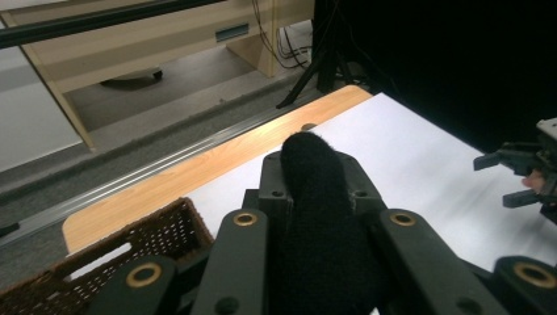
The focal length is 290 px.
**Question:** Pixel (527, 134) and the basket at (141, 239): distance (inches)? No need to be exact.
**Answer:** 45 in

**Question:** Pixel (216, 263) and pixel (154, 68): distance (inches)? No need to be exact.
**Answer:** 80 in

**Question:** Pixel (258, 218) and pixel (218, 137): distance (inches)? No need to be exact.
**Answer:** 59 in

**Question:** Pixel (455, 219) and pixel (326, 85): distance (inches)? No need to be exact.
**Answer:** 56 in

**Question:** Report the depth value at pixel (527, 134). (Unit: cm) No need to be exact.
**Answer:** 93 cm

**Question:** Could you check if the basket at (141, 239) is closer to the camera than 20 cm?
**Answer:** No

